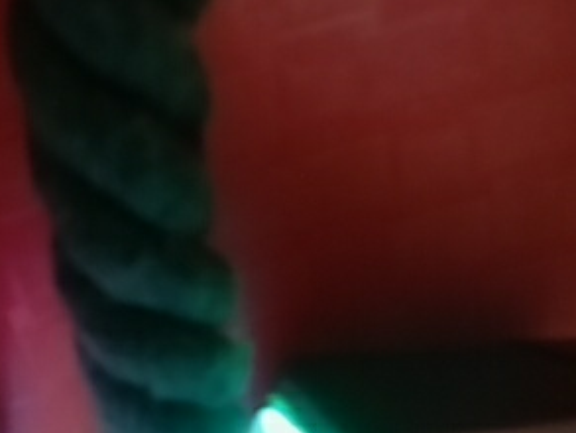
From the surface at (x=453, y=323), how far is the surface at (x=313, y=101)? 3 centimetres
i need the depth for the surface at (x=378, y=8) 6 centimetres
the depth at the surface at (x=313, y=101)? 6 centimetres
